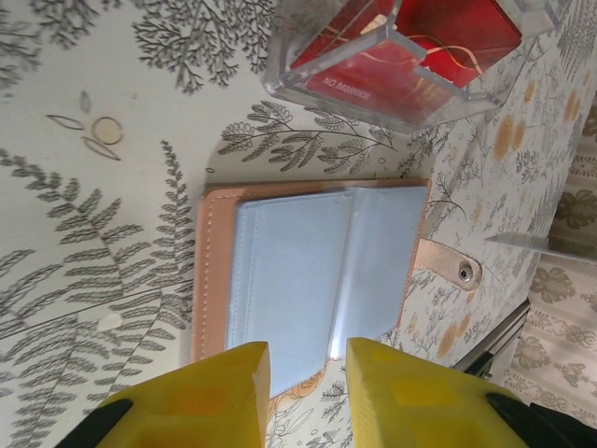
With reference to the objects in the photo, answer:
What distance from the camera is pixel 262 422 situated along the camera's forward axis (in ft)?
0.269

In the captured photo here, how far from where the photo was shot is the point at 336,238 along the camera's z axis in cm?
16.3

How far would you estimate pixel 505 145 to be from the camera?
32.0cm

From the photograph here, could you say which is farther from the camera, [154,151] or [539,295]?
[539,295]

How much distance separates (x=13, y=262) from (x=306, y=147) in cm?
10.4

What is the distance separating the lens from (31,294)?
0.311 feet

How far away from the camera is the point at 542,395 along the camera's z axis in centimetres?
67.5

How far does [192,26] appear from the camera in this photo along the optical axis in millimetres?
104

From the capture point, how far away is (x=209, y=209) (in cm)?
11.9

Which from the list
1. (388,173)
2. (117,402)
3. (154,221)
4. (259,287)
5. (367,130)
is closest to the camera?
(117,402)

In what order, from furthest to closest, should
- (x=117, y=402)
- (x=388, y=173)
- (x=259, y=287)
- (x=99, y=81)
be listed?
(x=388, y=173)
(x=259, y=287)
(x=99, y=81)
(x=117, y=402)

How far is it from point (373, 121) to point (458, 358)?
35.8cm

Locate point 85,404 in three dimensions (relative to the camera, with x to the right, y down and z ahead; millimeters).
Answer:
(-69, 57, 114)

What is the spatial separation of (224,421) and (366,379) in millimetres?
28

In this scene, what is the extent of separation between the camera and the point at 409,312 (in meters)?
0.276

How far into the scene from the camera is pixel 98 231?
4.02 inches

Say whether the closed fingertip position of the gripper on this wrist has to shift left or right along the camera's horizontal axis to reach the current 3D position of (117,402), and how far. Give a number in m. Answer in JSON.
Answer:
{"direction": "left", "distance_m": 0.034}

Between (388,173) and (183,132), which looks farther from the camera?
(388,173)

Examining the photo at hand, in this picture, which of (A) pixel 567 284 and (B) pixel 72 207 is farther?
(A) pixel 567 284

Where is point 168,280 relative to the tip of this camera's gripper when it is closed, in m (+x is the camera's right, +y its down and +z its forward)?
(-0.047, -0.015, 0.029)

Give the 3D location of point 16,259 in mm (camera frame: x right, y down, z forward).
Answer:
(-72, 9, 90)

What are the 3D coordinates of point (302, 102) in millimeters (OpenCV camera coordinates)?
(0, -48, 141)

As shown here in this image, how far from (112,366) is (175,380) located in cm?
6.1

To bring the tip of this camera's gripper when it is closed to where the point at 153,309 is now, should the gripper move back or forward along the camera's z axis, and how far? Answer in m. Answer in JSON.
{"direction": "forward", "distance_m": 0.028}

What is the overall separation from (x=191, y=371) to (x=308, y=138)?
0.103 meters

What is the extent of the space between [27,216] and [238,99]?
0.069 metres

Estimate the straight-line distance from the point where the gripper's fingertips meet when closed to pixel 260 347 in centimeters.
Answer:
1.5
